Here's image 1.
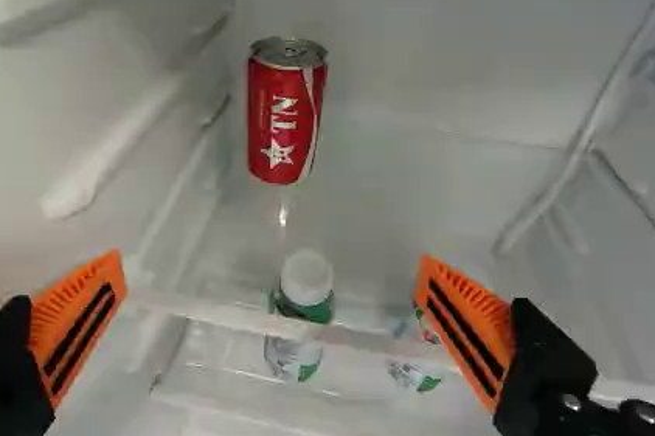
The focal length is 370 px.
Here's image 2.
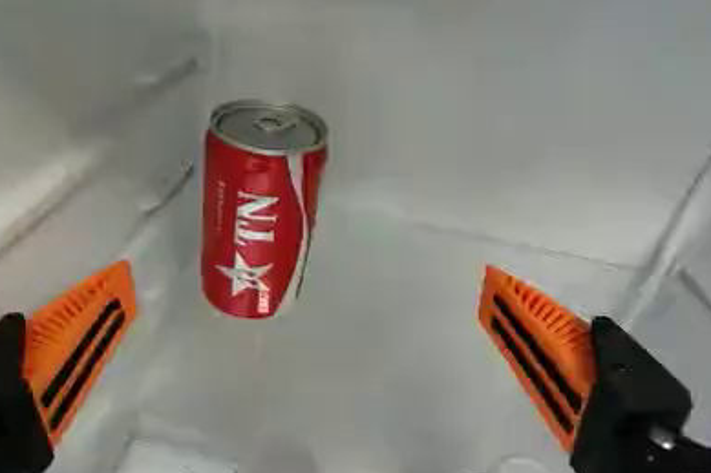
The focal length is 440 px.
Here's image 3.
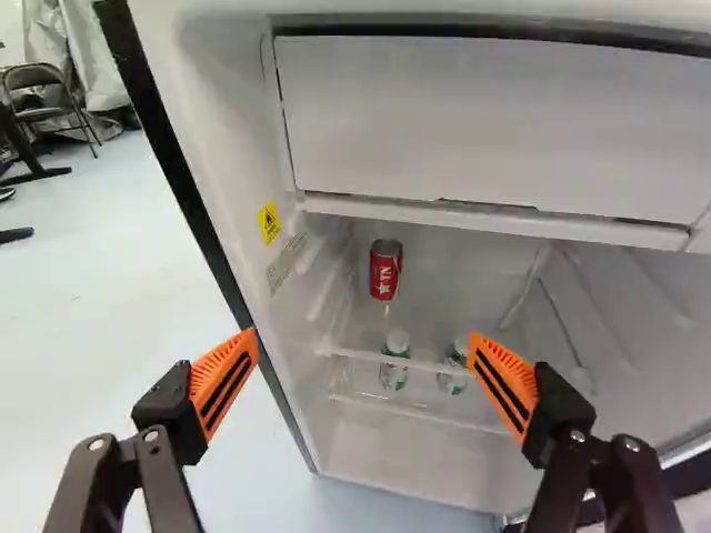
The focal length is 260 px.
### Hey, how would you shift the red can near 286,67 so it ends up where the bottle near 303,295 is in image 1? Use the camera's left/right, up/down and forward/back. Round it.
1 cm to the right, 16 cm down, 3 cm forward

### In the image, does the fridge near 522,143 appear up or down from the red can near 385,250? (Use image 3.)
Up

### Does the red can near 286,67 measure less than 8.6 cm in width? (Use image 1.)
Yep

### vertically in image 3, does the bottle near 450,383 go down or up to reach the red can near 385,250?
Up

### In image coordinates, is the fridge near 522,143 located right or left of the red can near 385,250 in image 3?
Right

